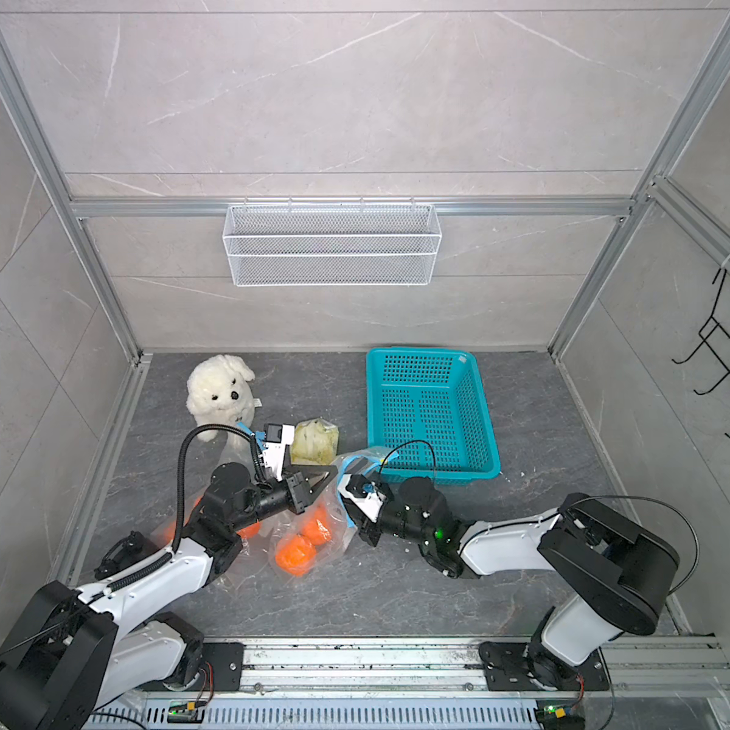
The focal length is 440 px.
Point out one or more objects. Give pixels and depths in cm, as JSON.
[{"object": "aluminium rail", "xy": [273, 667], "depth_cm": 76.2}]
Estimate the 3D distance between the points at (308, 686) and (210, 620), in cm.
20.5
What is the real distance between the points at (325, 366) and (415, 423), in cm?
29.0
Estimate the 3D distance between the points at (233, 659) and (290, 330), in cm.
77.7
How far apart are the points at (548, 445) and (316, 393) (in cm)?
56.9
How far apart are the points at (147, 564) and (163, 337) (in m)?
0.82
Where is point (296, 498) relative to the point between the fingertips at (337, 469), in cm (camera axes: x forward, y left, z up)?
-8.0, 6.5, -2.9
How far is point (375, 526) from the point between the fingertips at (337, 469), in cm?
11.9
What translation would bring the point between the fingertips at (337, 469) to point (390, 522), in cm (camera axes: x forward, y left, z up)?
-0.9, -9.1, -8.7
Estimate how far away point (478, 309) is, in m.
1.17
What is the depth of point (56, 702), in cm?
40.6
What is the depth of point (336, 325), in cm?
121.1
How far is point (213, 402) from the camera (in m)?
0.92
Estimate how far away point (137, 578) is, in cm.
50.8
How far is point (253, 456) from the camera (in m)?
0.67
